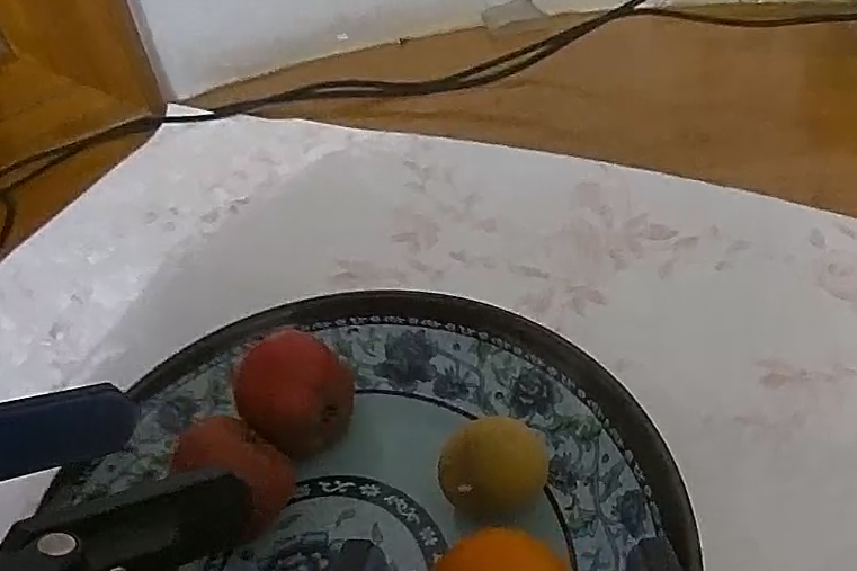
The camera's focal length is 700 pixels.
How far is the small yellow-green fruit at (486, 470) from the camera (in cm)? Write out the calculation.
Physical span ≈ 2.6 cm
Edges: (438, 470), (548, 470)
Apparent span = 548 − 438 = 110 px
Depth = focal length × physical span ÷ apparent span = 700 × 2.6 ÷ 110 = 16.5 cm
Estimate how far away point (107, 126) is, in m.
0.393
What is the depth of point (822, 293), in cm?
21.2
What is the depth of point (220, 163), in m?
0.321
